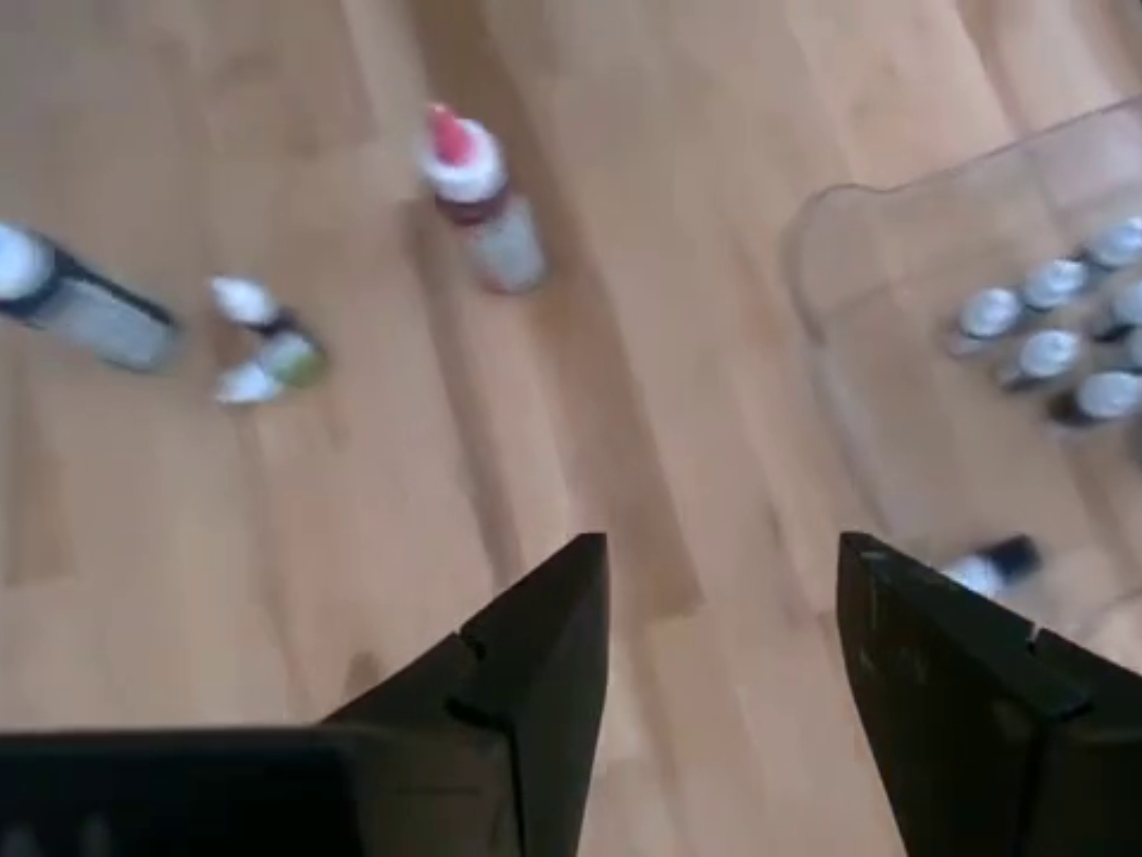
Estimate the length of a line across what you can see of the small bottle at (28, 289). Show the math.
Actual span ≈ 3.5 cm
Endpoints: (15, 320), (51, 240)
Span in the image = sqrt((51 - 15)^2 + (320 - 240)^2) = 88 px
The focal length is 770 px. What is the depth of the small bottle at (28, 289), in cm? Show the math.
Depth = focal length * actual span / span in the image = 770 * 3.5 / 88 = 30.6 cm
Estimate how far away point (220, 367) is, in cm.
37.2
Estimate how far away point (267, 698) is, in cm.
33.8
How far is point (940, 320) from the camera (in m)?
0.372
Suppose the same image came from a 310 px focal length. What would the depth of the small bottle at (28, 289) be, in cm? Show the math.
Depth = focal length * actual span / span in the image = 310 * 3.5 / 88 = 12.3 cm
